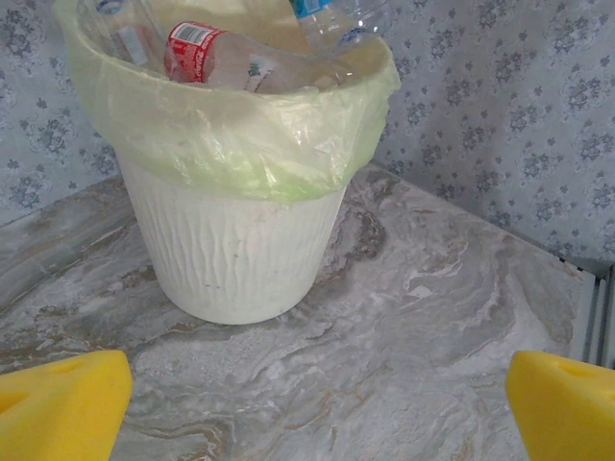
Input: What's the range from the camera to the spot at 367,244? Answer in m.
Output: Roughly 0.585 m.
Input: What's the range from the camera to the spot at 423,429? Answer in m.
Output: Roughly 0.395 m.
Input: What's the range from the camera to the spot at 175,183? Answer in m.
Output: Roughly 0.267 m.
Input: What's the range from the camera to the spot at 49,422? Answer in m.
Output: Roughly 0.067 m.
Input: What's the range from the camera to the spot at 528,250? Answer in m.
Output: Roughly 0.630 m.
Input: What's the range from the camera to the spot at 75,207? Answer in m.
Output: Roughly 0.548 m.
